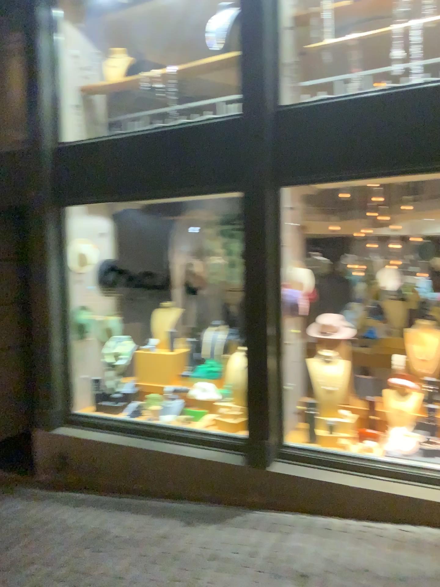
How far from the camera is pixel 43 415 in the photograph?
437 cm

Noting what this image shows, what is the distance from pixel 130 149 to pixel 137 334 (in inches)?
73.7

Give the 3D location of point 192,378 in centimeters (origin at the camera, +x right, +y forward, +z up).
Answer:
(-25, 459, -86)

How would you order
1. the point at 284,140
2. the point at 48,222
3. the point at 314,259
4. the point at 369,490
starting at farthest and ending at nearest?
the point at 48,222 > the point at 314,259 > the point at 284,140 > the point at 369,490

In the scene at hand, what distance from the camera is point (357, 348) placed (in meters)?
3.65

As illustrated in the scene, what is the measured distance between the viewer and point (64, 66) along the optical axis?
4.12 metres

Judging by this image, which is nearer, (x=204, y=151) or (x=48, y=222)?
(x=204, y=151)

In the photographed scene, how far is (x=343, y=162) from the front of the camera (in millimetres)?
3119

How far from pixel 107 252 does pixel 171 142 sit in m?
1.40

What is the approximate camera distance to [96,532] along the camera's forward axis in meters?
3.19

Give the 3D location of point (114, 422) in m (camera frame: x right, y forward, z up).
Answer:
(-0.88, 4.09, -1.13)

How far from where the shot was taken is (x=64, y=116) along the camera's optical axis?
416 cm

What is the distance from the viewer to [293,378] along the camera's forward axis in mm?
3527

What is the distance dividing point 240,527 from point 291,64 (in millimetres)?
3062

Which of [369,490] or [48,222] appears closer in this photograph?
[369,490]

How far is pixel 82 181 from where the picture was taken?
163 inches

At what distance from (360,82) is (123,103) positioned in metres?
2.18

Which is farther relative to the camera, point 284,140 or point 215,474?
point 215,474

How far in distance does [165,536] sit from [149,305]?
2.40m

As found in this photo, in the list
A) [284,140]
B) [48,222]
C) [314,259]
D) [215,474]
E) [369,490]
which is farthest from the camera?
[48,222]

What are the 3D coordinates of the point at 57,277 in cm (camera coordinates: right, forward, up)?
(-139, 420, 8)

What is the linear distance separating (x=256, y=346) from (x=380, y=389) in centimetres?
103

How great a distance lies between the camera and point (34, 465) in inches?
176
